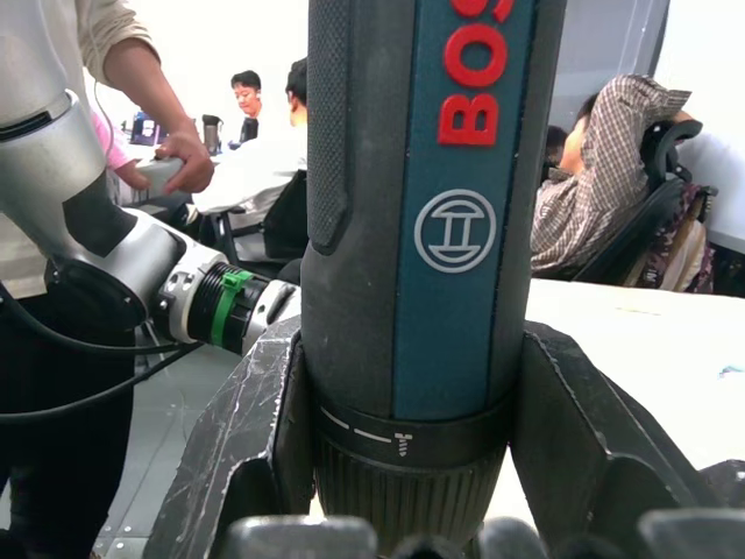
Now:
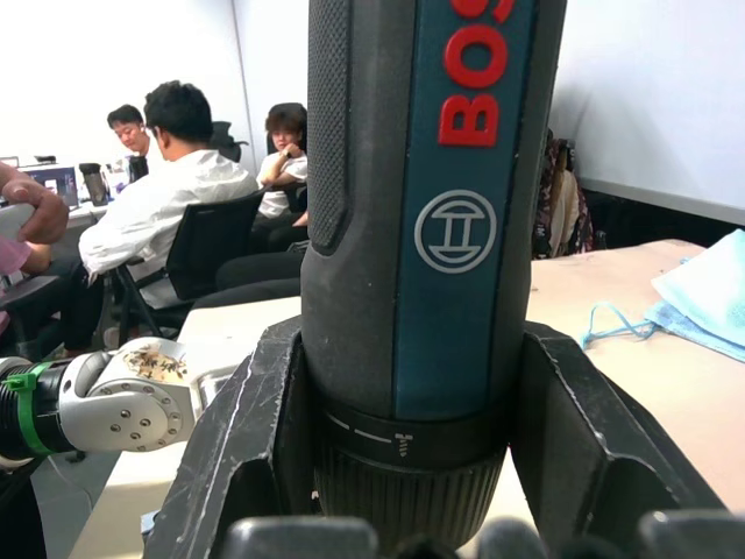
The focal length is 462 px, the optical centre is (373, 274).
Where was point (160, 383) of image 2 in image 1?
hidden
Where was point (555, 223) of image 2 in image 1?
[671, 272]
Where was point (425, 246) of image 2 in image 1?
moved
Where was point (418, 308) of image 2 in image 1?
moved
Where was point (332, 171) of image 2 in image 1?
on the gripper
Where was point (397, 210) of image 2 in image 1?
moved
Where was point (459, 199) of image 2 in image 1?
moved
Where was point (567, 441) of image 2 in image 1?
on the gripper
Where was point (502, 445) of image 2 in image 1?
on the gripper
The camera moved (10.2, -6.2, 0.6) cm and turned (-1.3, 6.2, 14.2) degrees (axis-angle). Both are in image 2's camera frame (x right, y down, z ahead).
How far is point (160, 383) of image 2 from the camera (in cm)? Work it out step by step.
Match in image 1: hidden, so can't triangulate
Depth ≈ 25.9 cm
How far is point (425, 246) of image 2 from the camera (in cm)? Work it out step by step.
Match in image 1: it moved, so can't triangulate
Depth ≈ 6.1 cm
